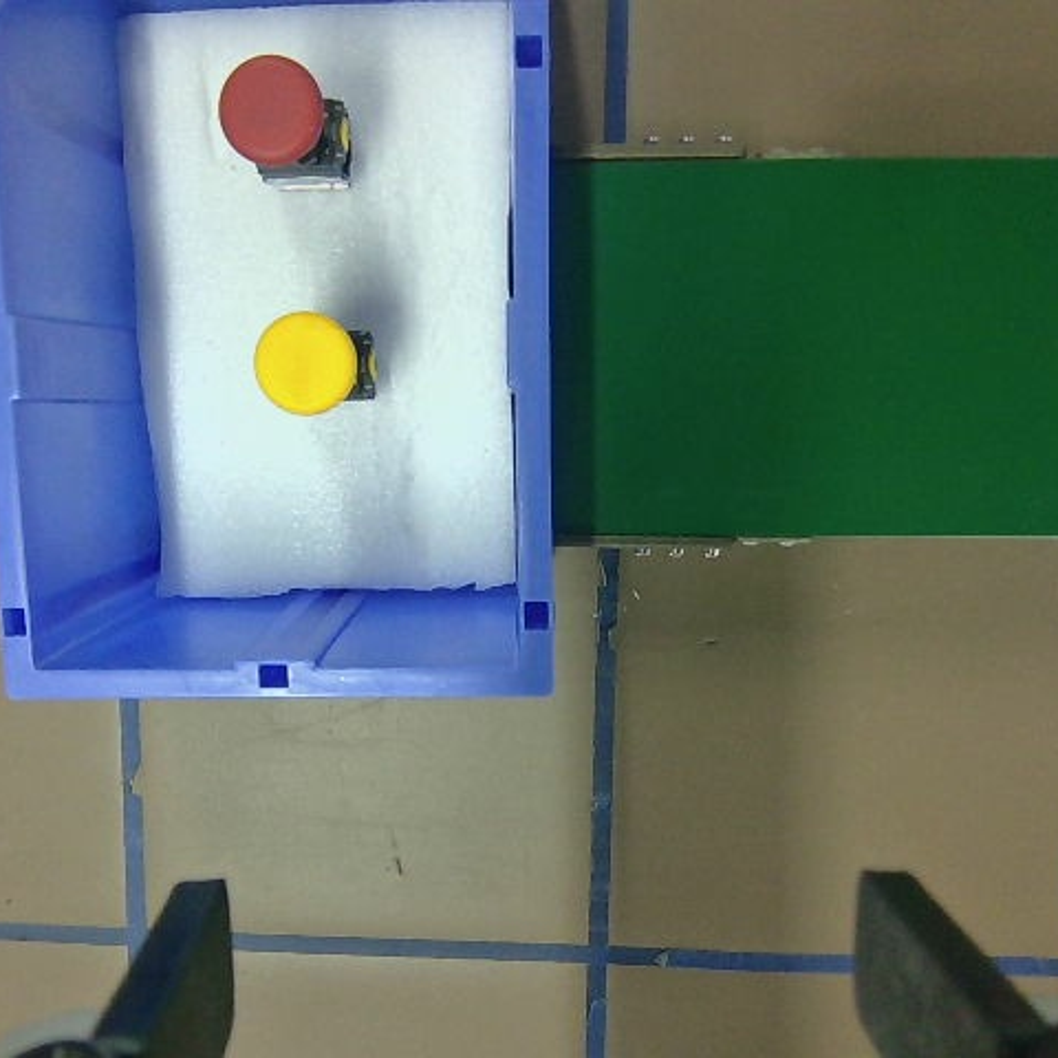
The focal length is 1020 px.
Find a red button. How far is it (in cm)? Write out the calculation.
Position in the image: (270, 100)
Edges: (271, 56), (271, 166)
Size in pixels = 166 − 56 = 110 px
Actual size ≈ 3.8 cm
Distance = focal length × actual size / size in pixels = 1020 × 3.8 / 110 = 35.2 cm
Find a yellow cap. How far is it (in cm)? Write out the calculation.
Position in the image: (305, 358)
Edges: (306, 311), (306, 413)
Size in pixels = 413 − 311 = 102 px
Actual size ≈ 3.7 cm
Distance = focal length × actual size / size in pixels = 1020 × 3.7 / 102 = 37.0 cm
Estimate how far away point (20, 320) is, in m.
0.370
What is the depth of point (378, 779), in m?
0.518
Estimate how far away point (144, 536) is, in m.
0.471
